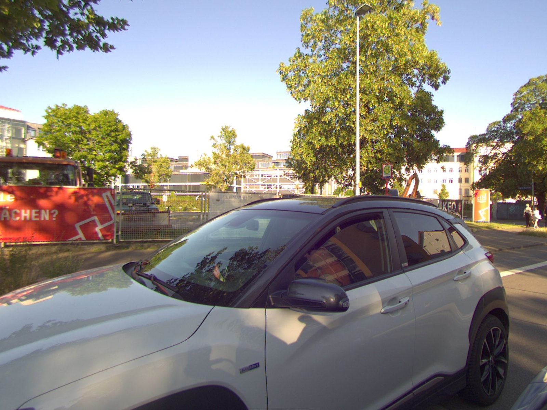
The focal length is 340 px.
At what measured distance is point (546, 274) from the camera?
7.70 metres

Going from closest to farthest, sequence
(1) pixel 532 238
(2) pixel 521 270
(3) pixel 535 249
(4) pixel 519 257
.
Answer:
(2) pixel 521 270 < (4) pixel 519 257 < (3) pixel 535 249 < (1) pixel 532 238

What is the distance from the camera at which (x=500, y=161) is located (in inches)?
1491

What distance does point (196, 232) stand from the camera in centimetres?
260

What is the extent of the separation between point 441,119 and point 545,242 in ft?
23.3

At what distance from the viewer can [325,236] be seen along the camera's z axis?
369 cm

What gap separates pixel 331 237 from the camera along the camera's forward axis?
368cm

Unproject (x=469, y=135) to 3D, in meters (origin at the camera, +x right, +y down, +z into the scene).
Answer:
(23.26, -7.87, 39.55)

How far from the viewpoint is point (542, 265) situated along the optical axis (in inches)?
352

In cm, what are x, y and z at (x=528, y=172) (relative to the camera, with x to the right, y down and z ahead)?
(2502, -304, 3277)

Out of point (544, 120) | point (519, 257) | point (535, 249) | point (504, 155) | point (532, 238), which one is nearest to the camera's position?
point (519, 257)

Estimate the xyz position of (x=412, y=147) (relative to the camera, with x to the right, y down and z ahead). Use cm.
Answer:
(730, -292, 1763)

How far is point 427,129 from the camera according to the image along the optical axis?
52.7ft

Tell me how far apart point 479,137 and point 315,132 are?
31.6 metres

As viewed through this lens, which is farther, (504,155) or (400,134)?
(504,155)

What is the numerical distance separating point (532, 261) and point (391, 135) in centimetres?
996

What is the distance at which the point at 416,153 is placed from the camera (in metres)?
18.0

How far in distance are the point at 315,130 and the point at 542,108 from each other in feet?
48.6

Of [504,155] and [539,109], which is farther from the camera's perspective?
[504,155]

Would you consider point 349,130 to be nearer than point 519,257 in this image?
No

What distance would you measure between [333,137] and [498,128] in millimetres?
32112

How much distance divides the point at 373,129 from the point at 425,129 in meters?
2.45

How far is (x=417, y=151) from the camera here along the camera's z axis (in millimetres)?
18171
